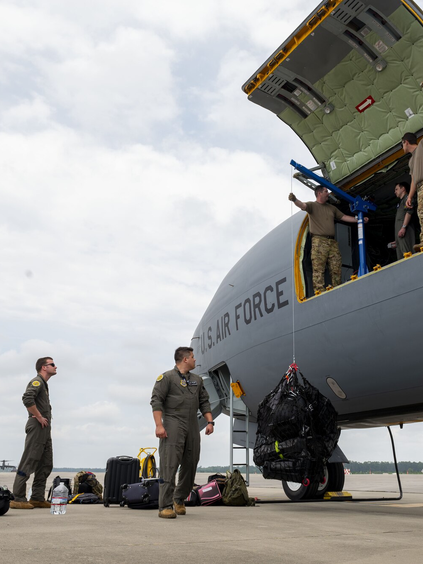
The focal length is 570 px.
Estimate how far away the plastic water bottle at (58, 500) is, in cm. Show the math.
Opposite edges: (61, 482), (58, 514)
Actual size ≈ 35.3 cm
Size in the image = √((61 − 58)² + (514 − 482)²) = 32 px
Distance = focal length × actual size ÷ size in the image = 570 × 35.3 ÷ 32 = 628.8 cm
